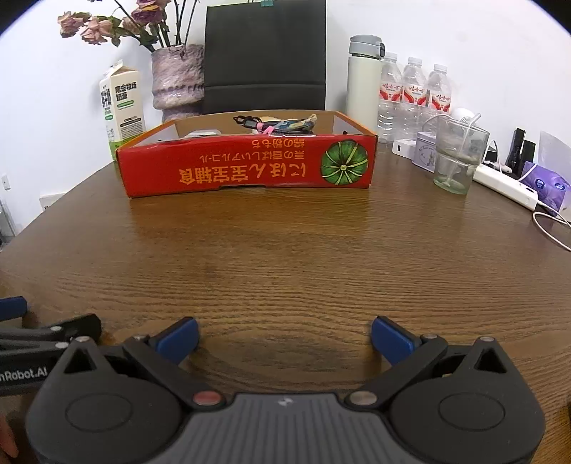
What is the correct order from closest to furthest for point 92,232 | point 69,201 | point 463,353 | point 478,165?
1. point 463,353
2. point 92,232
3. point 478,165
4. point 69,201

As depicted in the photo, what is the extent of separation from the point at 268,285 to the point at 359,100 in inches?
16.04

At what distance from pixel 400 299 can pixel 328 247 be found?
75 millimetres

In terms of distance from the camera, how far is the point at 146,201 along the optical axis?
29.9cm

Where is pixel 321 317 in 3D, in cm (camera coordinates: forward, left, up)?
(16.3, -2.2, -3.7)

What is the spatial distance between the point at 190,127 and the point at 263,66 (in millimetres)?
189

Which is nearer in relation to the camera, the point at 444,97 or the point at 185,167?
the point at 185,167

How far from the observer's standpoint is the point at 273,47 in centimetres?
39.1

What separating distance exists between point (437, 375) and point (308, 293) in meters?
0.11

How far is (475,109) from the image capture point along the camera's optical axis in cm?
46.7

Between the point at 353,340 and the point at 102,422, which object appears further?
the point at 353,340

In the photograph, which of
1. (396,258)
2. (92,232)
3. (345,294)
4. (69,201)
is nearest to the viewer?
(345,294)

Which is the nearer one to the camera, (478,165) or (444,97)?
(478,165)

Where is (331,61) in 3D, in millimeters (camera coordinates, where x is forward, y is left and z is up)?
(475, -101, 447)

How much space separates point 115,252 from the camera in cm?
21.6

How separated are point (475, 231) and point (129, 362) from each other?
33.1cm

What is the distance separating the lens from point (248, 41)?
0.39 metres

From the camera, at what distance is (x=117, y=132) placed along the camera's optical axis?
42.3 centimetres

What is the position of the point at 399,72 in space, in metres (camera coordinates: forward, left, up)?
(0.444, -0.252, 0.413)

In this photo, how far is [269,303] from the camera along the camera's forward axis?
172mm

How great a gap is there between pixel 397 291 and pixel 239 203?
18.8cm

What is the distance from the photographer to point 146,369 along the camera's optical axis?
0.213 ft

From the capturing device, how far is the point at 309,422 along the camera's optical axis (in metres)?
0.05
